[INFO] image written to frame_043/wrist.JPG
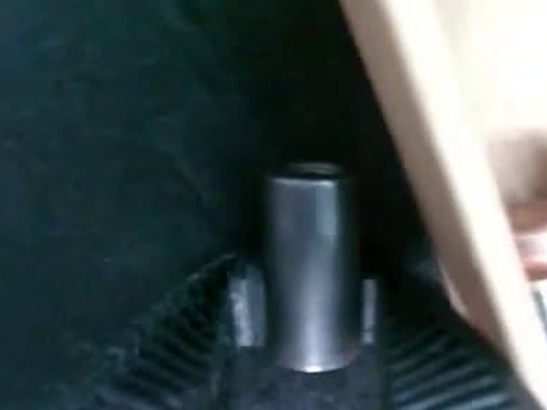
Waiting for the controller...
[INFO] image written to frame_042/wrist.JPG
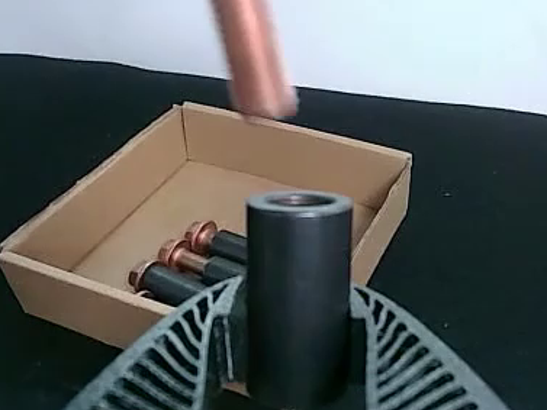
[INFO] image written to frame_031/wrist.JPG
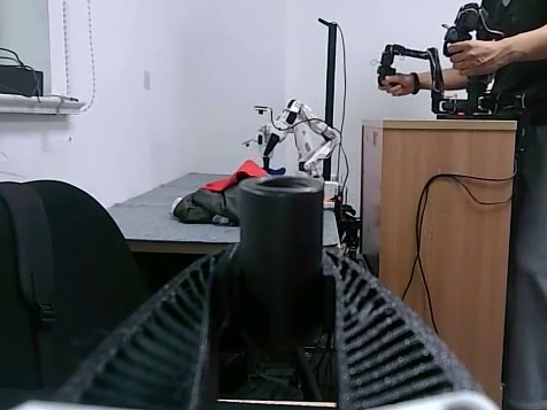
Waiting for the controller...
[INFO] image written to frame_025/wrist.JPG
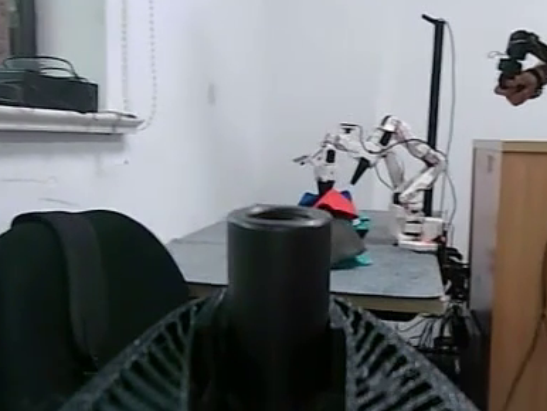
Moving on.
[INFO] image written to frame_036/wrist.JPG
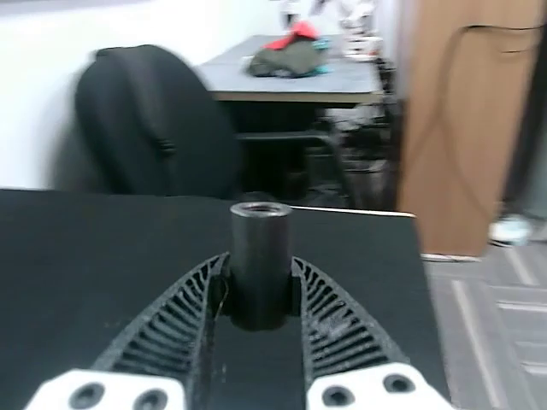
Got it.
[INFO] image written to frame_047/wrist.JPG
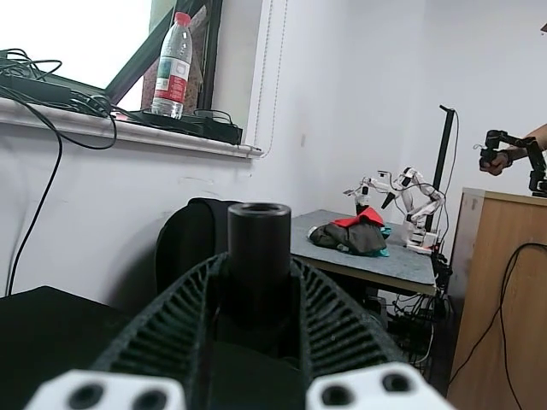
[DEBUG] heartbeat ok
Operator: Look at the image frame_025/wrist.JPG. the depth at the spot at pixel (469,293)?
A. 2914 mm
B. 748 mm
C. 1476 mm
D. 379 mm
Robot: C
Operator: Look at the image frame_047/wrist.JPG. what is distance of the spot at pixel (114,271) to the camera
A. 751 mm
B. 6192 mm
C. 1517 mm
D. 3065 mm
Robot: A
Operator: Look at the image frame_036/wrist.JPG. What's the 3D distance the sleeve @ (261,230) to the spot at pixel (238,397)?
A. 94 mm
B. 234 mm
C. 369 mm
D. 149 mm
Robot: B
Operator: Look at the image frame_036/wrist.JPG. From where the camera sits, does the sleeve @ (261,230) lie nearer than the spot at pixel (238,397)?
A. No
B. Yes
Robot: B
